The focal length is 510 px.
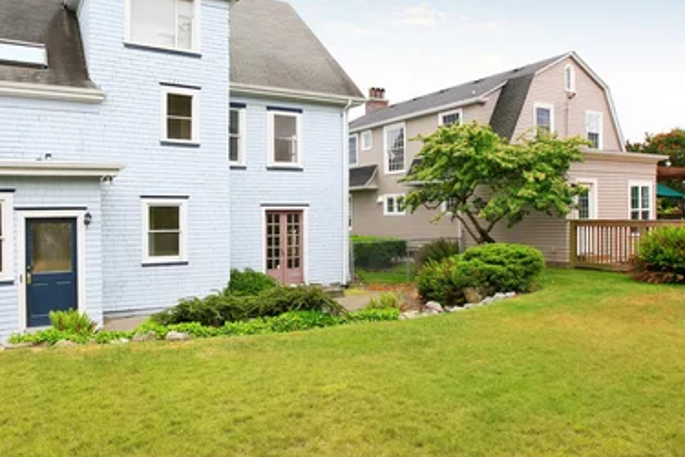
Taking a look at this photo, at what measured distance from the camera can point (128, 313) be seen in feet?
37.4

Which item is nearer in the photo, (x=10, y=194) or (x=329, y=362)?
(x=329, y=362)

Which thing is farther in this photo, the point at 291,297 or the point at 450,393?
the point at 291,297

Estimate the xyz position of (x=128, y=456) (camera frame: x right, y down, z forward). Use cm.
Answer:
(-171, 181, 392)

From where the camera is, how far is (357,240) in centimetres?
2171

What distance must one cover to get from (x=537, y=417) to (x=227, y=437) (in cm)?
287

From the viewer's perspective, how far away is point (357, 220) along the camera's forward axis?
25564 mm

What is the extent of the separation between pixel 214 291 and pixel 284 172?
4245 millimetres

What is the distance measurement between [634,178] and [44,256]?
66.0ft

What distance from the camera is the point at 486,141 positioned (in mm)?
16652

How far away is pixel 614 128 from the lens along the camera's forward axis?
870 inches

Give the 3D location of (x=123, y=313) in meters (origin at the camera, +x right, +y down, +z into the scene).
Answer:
(-5.10, 1.98, 11.33)

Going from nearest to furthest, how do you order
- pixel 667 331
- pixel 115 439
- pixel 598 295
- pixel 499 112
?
pixel 115 439, pixel 667 331, pixel 598 295, pixel 499 112

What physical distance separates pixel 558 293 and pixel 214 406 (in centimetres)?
915

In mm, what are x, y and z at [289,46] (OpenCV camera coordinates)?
(-1803, -5971, 16579)

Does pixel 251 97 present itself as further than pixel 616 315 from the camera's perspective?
Yes

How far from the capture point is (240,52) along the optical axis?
49.6 feet

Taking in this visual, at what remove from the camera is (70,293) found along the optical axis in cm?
975

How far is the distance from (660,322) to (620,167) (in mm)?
12098

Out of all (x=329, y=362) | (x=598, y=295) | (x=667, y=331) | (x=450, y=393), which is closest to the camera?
(x=450, y=393)

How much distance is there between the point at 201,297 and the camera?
12400 millimetres

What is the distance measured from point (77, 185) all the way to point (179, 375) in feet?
18.7

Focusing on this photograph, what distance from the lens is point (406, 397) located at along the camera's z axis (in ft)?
17.9
